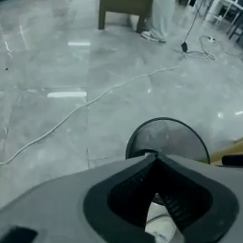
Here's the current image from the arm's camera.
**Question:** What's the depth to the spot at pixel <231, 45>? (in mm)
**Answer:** roughly 1492 mm

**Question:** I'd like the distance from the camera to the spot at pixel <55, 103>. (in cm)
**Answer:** roughly 63.8 cm

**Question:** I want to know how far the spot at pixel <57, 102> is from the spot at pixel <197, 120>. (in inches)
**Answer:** roughly 30.5 in

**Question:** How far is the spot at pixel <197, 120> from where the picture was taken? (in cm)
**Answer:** roughly 66.8 cm

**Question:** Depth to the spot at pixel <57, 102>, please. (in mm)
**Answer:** roughly 642 mm

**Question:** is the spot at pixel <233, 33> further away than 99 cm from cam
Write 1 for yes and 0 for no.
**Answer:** 1

